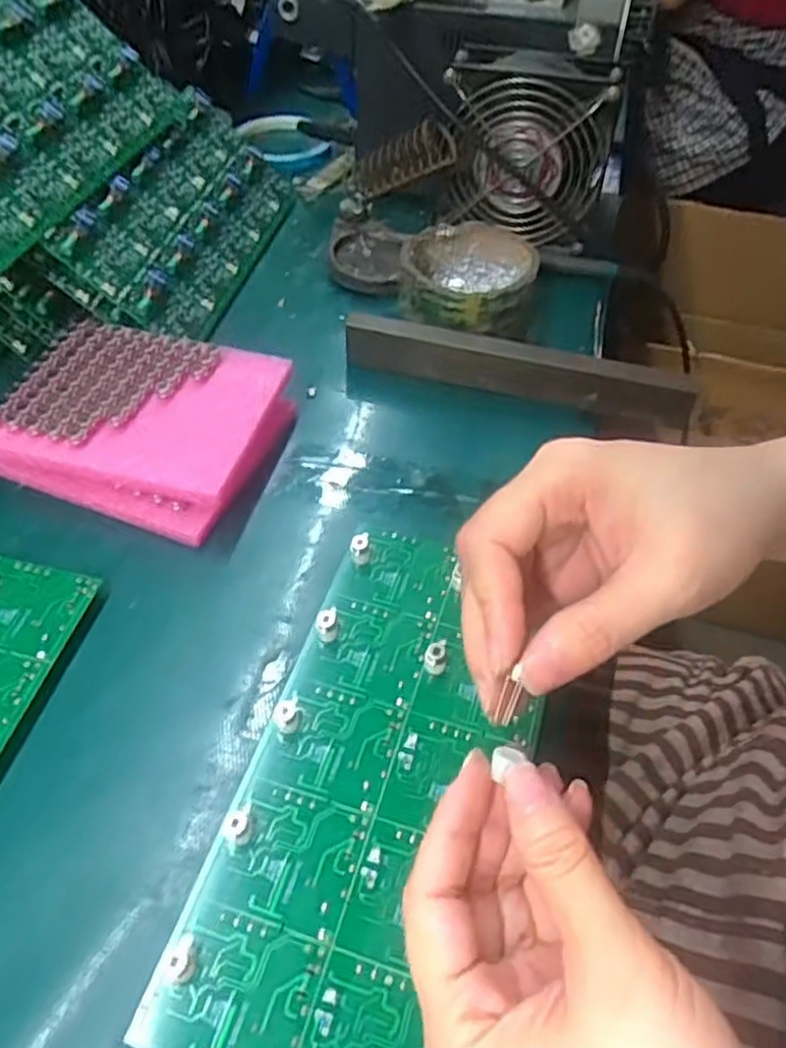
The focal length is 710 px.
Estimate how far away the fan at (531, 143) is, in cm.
51.9
